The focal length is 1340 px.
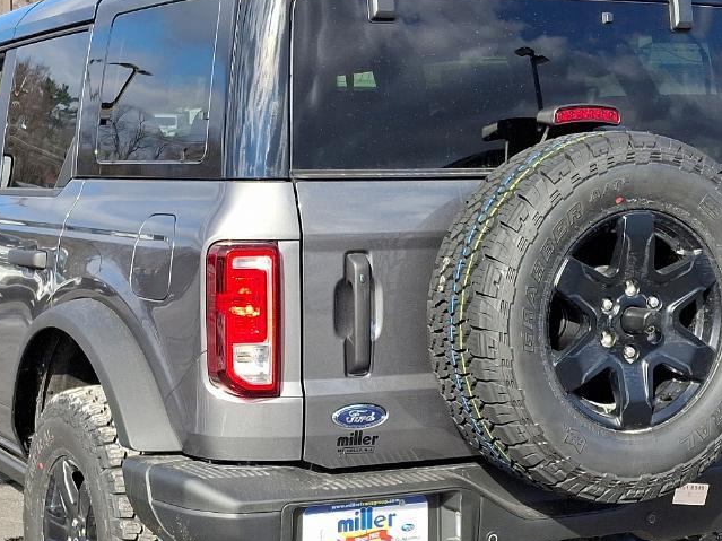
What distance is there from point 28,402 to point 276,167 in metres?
1.53

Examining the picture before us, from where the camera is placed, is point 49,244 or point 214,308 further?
point 49,244

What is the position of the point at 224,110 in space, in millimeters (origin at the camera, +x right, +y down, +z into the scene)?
(-339, -397, 3335)

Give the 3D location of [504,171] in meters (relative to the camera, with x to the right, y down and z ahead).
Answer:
(0.34, -0.23, 3.18)

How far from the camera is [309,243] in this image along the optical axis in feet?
10.3

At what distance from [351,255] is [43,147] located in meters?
1.56

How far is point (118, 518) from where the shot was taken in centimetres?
338

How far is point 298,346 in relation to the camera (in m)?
3.15

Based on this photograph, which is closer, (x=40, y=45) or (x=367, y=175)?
(x=367, y=175)

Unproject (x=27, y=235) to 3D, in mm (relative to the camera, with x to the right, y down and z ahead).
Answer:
(-1022, -108, 4097)

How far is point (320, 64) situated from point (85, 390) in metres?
1.14

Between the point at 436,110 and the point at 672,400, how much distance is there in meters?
0.94

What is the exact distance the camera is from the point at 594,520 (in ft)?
11.2

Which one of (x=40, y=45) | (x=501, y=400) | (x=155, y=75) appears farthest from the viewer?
(x=40, y=45)

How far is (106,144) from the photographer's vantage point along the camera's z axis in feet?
12.9

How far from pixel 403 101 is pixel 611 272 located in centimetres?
69

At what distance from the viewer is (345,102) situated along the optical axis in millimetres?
3349

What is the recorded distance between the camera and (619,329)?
3174 millimetres

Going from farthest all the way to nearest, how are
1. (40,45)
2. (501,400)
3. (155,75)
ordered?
(40,45), (155,75), (501,400)

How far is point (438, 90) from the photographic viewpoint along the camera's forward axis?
11.4 ft

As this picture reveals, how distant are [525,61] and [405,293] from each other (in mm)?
785

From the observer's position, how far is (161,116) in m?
3.67
